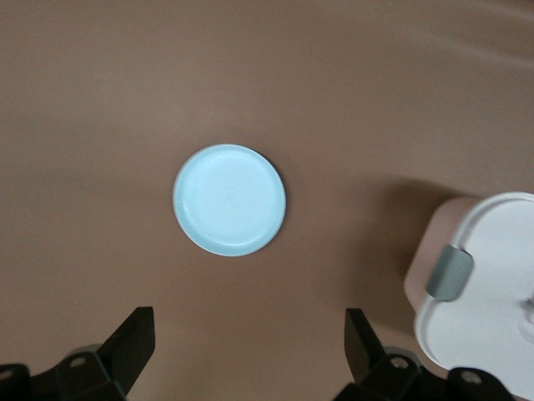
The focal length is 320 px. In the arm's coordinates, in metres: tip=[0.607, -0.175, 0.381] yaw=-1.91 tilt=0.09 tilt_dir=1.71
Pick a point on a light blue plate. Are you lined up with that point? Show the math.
Light blue plate: at (229, 195)
Where the gripper would land: (282, 212)
Error right in the picture ≈ -0.089 m
Error up in the picture ≈ 0.028 m
Picture right, in the arm's axes = (cos(yaw), sin(yaw)) = (cos(-1.91), sin(-1.91)) = (-0.333, -0.943)
Picture up, in the arm's axes = (-sin(yaw), cos(yaw)) = (0.943, -0.333)
Move = error right * picture right + error up * picture up = -0.089 * (-0.333, -0.943) + 0.028 * (0.943, -0.333) = (0.056, 0.075) m
New position = tip + move = (0.607, -0.175) + (0.056, 0.075) = (0.663, -0.100) m
Distance to move = sqrt(0.056^2 + 0.075^2) = 0.094 m
Lined up (within 0.02 m)? 0.094 >= 0.02, so no
